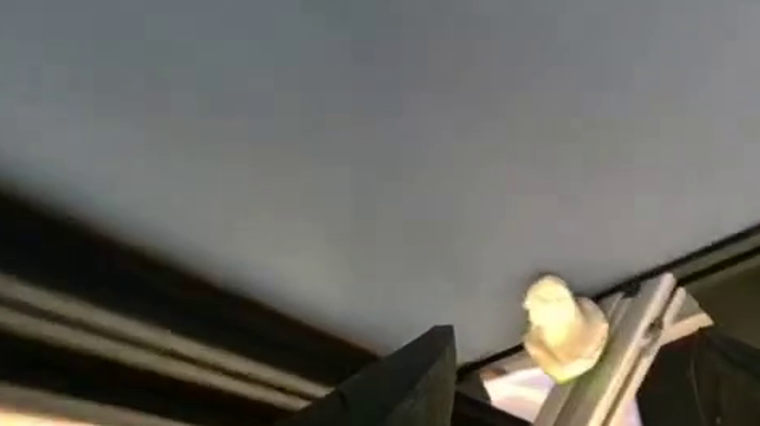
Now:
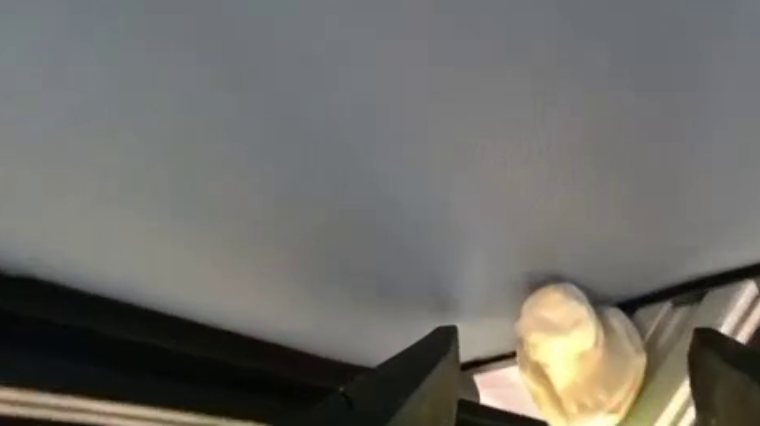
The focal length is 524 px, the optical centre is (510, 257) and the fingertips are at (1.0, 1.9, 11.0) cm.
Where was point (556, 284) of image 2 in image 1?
[548, 275]
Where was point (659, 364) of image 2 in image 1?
[616, 334]
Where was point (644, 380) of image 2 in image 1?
[608, 340]
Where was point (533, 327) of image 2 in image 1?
[533, 300]
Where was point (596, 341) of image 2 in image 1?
[575, 313]
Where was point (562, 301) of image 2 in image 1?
[552, 285]
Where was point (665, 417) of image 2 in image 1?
[625, 365]
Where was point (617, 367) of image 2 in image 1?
[590, 331]
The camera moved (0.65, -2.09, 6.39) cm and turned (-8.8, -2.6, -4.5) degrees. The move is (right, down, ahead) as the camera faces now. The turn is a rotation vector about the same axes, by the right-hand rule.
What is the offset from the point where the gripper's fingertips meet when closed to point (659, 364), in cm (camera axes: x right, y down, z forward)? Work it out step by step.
Match in image 1: (616, 334)
Lens distortion: small
Without the rotation = (616, 334) rotated by (8.8, 2.6, 4.5) degrees = (636, 262)
Disparity in y = 262 − 364 = -102 px
Pixels from centre = 262 − 257 = 5 px
Depth = (focal length × move down − pixels from centre × move ahead) / disparity = (524 × (-2.09) − 5 × 6.39) / (-102) = (-1095.16 − 31.95) / (-102) = -1127.11 / (-102) = 11.1 cm
Right of the camera = (x − centre x) × depth / focal length = (659 − 510) × 11.1 / 524 = 3.2 cm
Down from the camera = (y − centre y) × depth / focal length = (364 − 257) × 11.1 / 524 = 2.3 cm
From the fingertips = (right, down, depth) − fingertips = (3.2, 2.3, 11.1) − (1.0, 1.9, 11.0) = (2.2, 0.4, 0.1) cm
Between the fingers? maybe
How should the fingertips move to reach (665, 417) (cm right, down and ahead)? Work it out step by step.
Match in image 1: (625, 365)
Lens distortion: small
Without the rotation = (625, 365) rotated by (8.8, 2.6, 4.5) degrees = (642, 293)
Disparity in y = 293 − 417 = -124 px
Pixels from centre = 293 − 257 = 36 px
Depth = (focal length × move down − pixels from centre × move ahead) / disparity = (524 × (-2.09) − 36 × 6.39) / (-124) = (-1095.16 − 230.04) / (-124) = -1325.2 / (-124) = 10.7 cm
Right of the camera = (x − centre x) × depth / focal length = (665 − 510) × 10.7 / 524 = 3.2 cm
Down from the camera = (y − centre y) × depth / focal length = (417 − 257) × 10.7 / 524 = 3.3 cm
From the fingertips = (right, down, depth) − fingertips = (3.2, 3.3, 10.7) − (1.0, 1.9, 11.0) = (2.2, 1.4, -0.3) cm
Between the fingers? maybe
